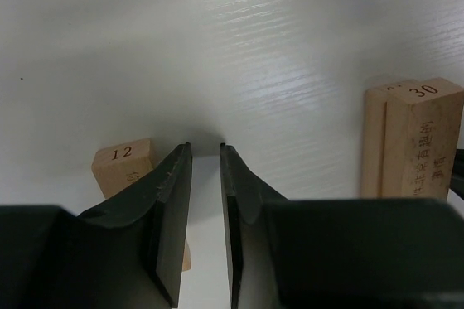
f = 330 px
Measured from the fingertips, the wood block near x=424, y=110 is nine centimetres away.
